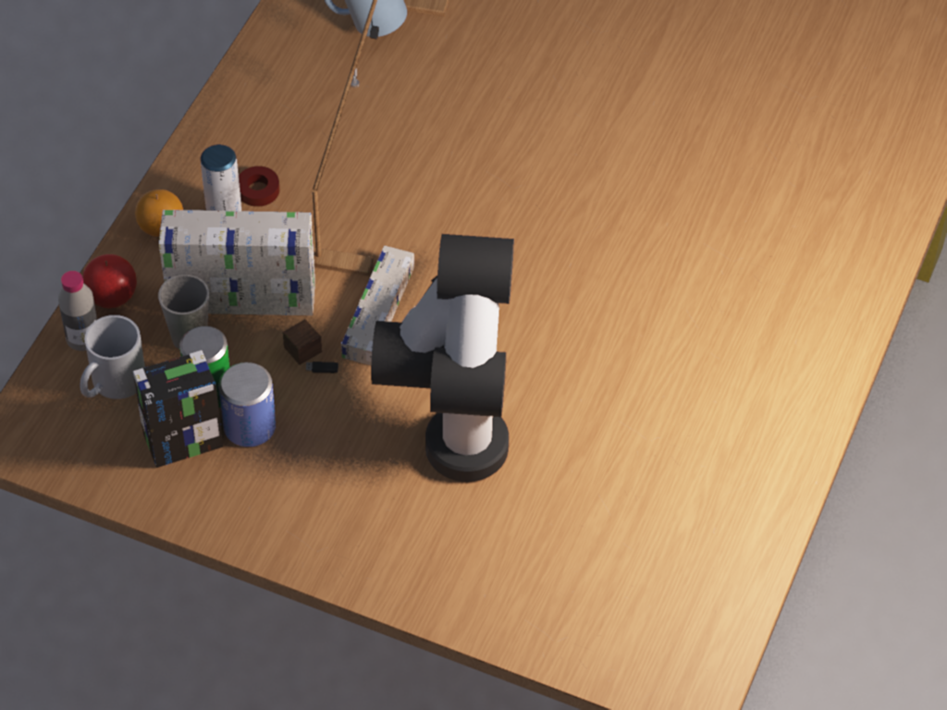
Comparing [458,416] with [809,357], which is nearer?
[458,416]

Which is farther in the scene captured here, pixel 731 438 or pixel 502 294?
pixel 731 438

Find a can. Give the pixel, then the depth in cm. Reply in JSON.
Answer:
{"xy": [220, 178], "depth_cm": 367.1}

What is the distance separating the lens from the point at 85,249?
16.081 feet

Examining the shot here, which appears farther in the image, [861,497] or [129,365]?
[861,497]

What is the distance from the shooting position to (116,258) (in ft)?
11.927

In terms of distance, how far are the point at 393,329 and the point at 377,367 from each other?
0.057m

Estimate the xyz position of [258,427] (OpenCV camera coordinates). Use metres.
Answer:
(-0.302, 0.102, 3.488)

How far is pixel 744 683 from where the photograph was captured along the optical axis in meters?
3.311

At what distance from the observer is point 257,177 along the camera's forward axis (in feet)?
12.490

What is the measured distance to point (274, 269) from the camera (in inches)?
140.80

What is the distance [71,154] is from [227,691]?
1286 millimetres

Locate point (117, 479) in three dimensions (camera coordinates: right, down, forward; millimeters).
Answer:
(-500, 175, 3490)

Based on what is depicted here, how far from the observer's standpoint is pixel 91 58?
5.203m

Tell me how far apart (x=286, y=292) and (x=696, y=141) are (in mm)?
714

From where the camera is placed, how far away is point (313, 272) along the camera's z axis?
11.965 feet

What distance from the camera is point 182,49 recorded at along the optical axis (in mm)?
5222

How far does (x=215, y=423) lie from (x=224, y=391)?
5.4 centimetres
